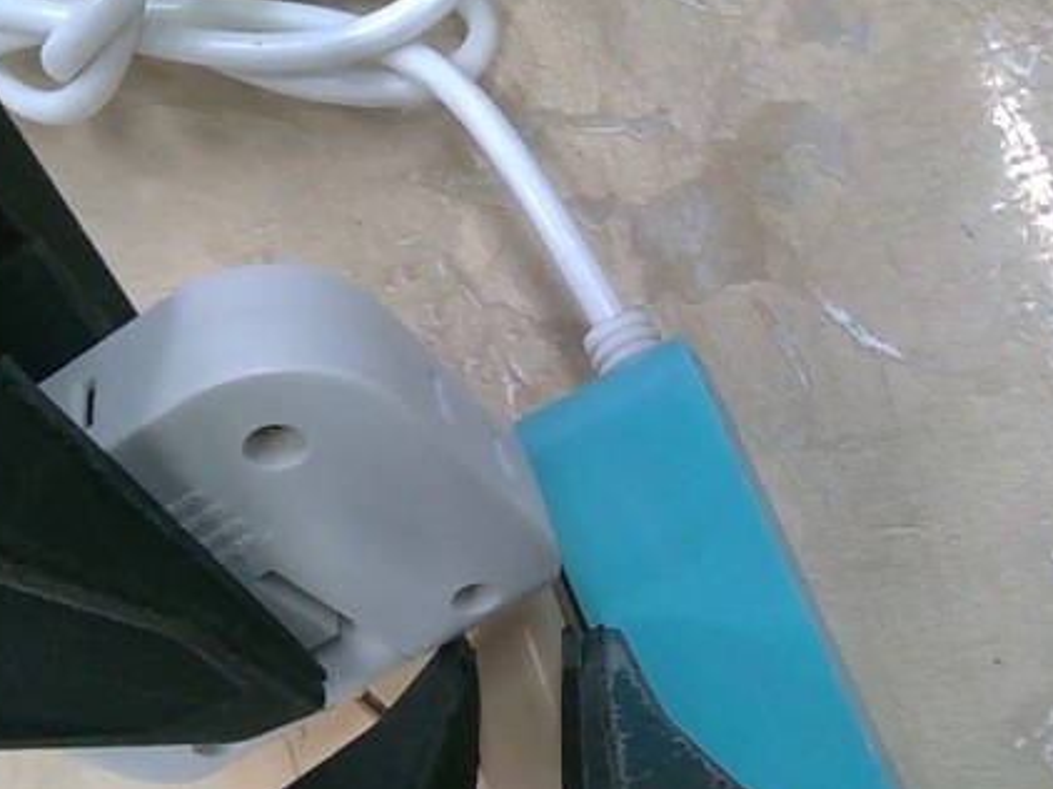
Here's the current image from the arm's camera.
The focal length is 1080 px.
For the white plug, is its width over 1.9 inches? no
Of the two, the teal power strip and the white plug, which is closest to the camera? white plug
